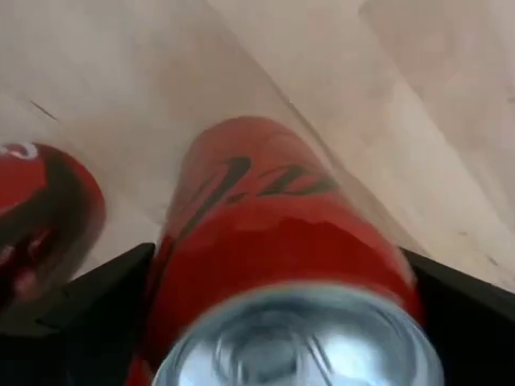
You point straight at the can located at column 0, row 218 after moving 3.4 inches left and 0.3 inches up.
